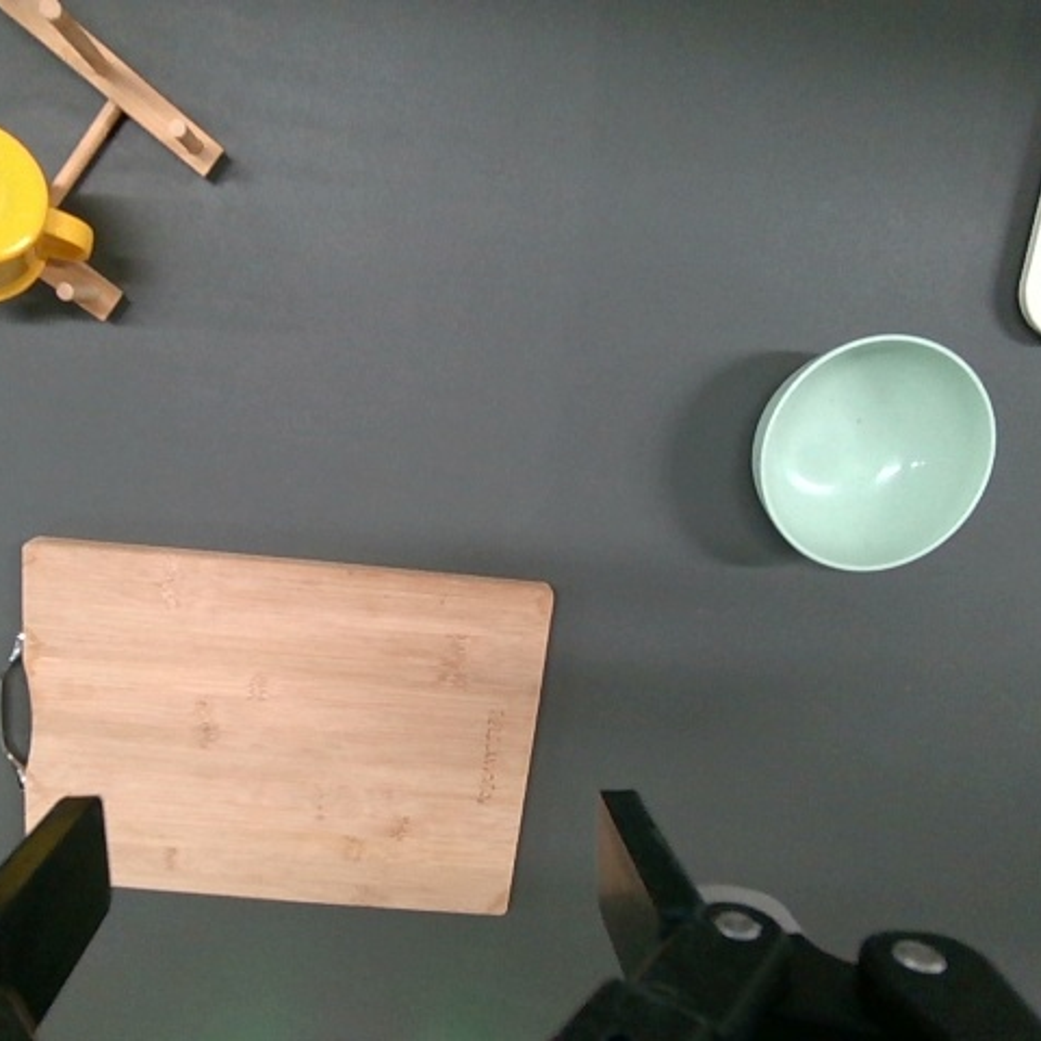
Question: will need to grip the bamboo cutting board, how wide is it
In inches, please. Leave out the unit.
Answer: 12.8

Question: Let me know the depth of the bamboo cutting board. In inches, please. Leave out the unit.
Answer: 21.6

